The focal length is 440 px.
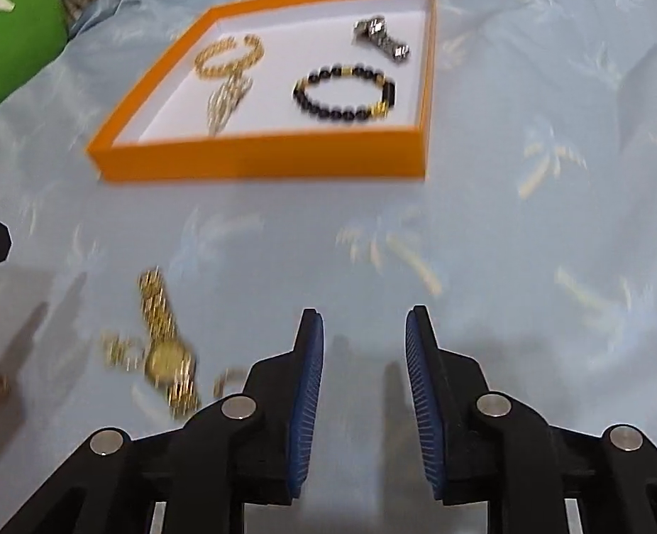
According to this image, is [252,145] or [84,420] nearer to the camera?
[84,420]

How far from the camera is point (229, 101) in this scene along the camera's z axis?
0.924ft

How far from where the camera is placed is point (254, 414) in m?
0.080

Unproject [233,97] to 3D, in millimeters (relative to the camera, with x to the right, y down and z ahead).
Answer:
(-67, -115, 283)

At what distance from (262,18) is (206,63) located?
6.8 centimetres

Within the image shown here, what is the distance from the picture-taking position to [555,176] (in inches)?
7.38

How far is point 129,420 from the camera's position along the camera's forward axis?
6.37 inches

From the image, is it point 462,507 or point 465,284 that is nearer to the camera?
point 462,507

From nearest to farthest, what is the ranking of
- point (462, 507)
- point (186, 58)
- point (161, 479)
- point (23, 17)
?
point (161, 479)
point (462, 507)
point (186, 58)
point (23, 17)

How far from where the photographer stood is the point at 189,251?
210mm

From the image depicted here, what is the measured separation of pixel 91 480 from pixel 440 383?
7.0 centimetres

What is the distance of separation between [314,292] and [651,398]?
0.138m

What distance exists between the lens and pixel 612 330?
138 millimetres

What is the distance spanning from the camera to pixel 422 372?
96 millimetres

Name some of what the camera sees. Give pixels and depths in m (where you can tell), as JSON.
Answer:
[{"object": "orange tray", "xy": [262, 159], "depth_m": 0.215}, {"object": "gold watch", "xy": [167, 349], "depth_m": 0.172}, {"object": "black bead bracelet", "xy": [345, 94]}, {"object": "gold cuff bracelet", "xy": [228, 56]}]

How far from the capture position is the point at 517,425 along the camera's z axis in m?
0.072

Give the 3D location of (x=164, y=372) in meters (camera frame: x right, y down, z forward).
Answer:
(-0.066, 0.044, 0.166)

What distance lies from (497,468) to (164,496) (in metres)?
0.061
